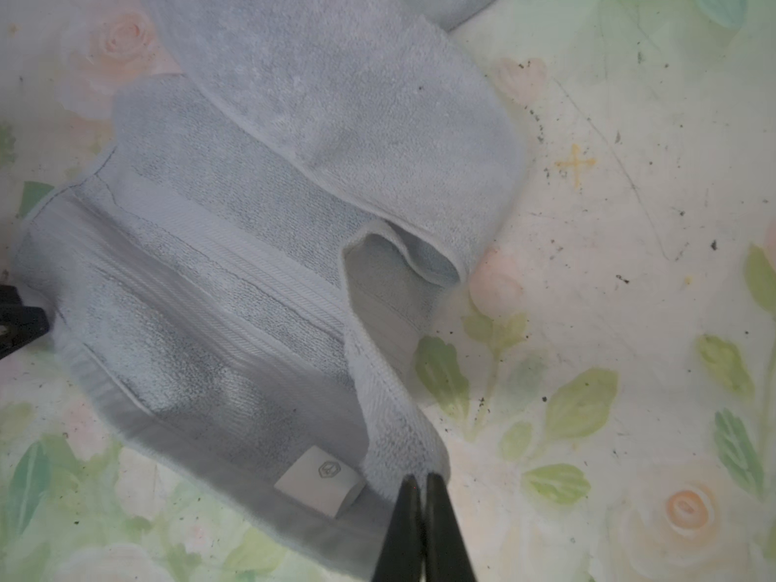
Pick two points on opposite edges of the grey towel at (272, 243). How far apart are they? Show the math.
True size ≈ 26.5 cm
Endpoints: (56, 190), (447, 287)
Size in the image = √((447 - 56)² + (287 - 190)²) = 403 px
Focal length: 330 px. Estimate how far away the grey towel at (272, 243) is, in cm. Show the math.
Distance from the camera = focal length · true size / size in the image = 330 · 26.5 / 403 = 21.7 cm
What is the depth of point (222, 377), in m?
0.187
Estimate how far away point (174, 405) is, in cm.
17.8
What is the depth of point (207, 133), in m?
0.207
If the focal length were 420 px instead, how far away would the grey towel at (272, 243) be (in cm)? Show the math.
Distance from the camera = focal length · true size / size in the image = 420 · 26.5 / 403 = 27.6 cm
